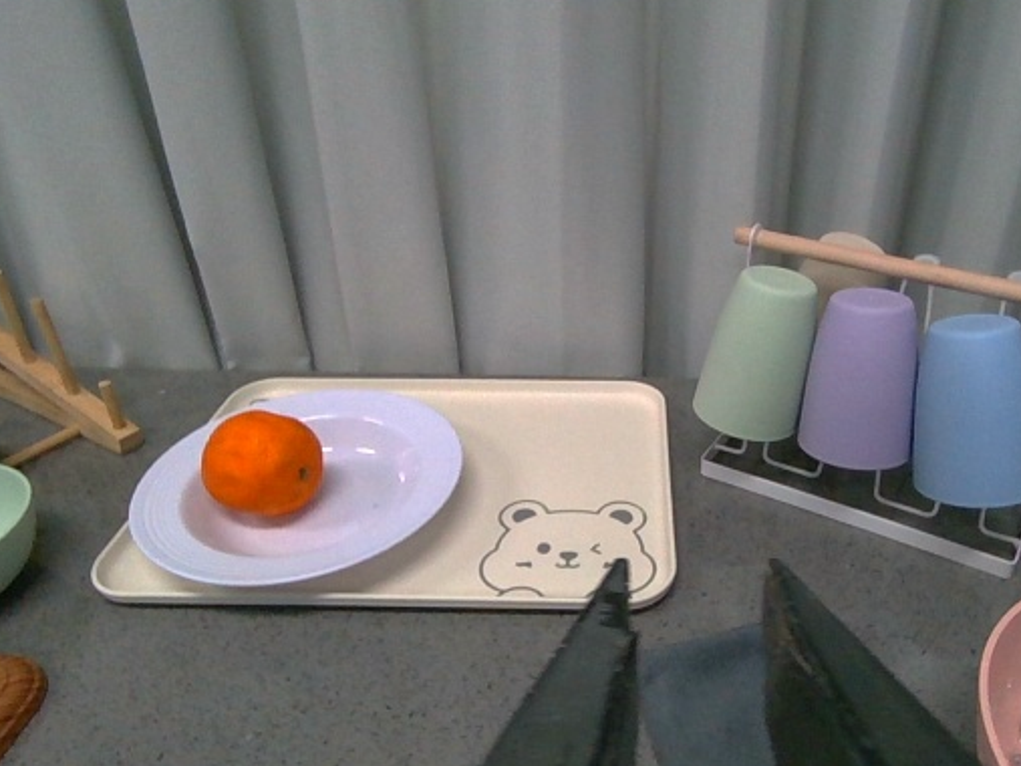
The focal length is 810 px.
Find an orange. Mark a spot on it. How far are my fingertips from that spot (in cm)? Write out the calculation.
Where the fingertips would meet: pixel (676, 579), depth ≈ 10.0 cm
Orange: pixel (262, 464), depth ≈ 54.1 cm
Ahead = object depth - fingertip depth = 54.1 - 10.0 = 44.1 cm
Right of the fingertips ≈ -24.5 cm
Down from the fingertips ≈ 2.2 cm
Straight-line distance = √(ahead² + right² + down²) = √(44.1² + (-24.5)² + 2.2²) = 50.5 cm
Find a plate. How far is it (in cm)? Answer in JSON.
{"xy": [373, 490], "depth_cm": 60.7}
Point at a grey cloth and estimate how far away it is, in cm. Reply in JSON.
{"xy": [703, 732], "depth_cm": 41.8}
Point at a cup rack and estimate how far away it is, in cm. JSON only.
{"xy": [931, 273], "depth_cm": 53.8}
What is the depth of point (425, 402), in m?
0.720
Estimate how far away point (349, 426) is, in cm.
66.1
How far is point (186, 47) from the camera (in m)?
0.604
